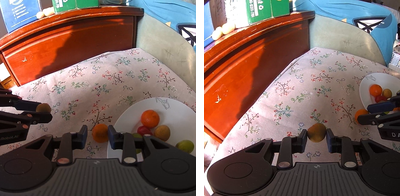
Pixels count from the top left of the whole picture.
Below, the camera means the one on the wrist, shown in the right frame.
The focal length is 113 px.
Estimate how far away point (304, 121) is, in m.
0.219
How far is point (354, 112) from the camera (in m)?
0.234
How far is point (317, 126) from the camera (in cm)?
14.6
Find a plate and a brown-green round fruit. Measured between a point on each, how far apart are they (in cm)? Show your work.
Plate: pixel (364, 86), depth ≈ 26.2 cm
Brown-green round fruit: pixel (316, 132), depth ≈ 14.1 cm
Difference in the image plane ≈ 14.3 cm
Depth difference = 26.2 − 14.1 = 12.1 cm
Total distance = √(difference in the image plane² + depth difference²) = √(14.3² + 12.1²) = 18.7 cm
